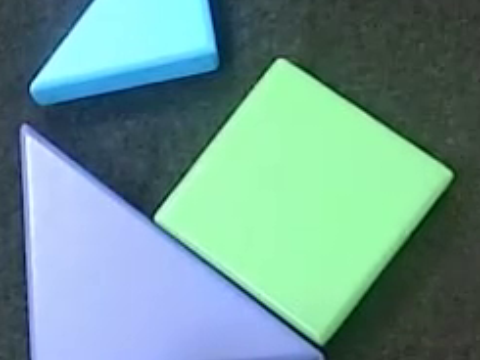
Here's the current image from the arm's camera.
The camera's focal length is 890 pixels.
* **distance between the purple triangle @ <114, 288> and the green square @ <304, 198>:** 3 centimeters
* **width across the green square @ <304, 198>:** 3 centimeters
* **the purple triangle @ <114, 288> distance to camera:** 14 centimeters
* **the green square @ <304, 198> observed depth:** 14 centimeters
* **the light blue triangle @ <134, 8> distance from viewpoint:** 15 centimeters
